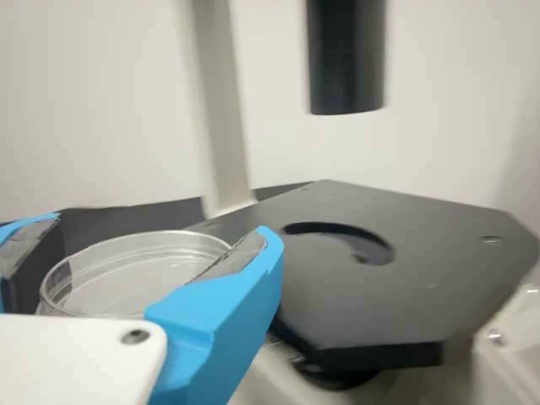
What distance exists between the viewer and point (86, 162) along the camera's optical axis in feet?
3.115

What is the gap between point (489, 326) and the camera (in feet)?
0.524

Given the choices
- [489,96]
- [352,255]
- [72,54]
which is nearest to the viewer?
[352,255]

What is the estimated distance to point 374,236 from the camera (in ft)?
0.759

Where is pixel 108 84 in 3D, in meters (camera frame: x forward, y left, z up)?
(0.893, 0.390, 0.282)

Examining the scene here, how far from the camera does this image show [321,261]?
206 millimetres

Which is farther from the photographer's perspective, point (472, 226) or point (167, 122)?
point (167, 122)

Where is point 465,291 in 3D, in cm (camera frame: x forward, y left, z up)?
(16.8, -8.8, -4.1)

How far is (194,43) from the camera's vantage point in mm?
286

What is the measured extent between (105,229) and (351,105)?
2.436 ft

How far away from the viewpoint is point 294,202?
0.984 feet

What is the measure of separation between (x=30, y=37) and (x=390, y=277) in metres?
0.988

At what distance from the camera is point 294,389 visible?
234mm

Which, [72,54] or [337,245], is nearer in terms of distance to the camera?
[337,245]

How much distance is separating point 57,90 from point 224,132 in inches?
30.12

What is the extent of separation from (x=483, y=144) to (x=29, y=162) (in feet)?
3.265

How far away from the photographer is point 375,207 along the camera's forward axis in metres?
0.271

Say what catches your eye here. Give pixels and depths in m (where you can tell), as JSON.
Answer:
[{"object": "stage", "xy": [396, 271], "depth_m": 0.189}, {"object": "dish", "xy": [126, 271]}]
